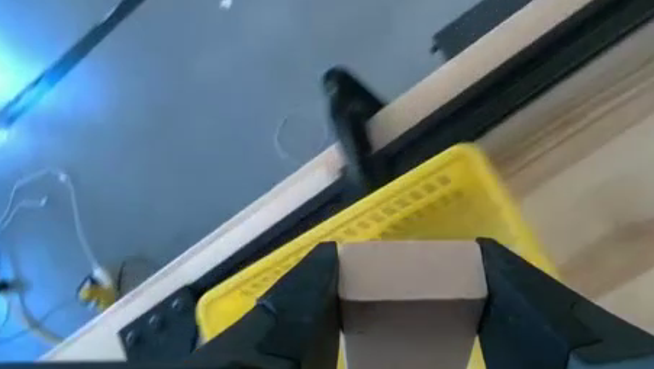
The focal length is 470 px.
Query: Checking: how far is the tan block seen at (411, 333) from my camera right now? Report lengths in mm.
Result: Approx. 95 millimetres
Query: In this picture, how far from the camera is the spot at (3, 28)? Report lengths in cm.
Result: Approx. 193.3 centimetres
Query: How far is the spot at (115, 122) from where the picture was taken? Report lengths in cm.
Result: Approx. 157.3 centimetres
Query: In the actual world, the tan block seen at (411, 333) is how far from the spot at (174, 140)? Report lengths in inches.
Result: Approx. 56.7 inches
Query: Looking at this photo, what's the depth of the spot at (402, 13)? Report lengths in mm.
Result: Approx. 1177 millimetres
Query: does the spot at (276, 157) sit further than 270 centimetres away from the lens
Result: No
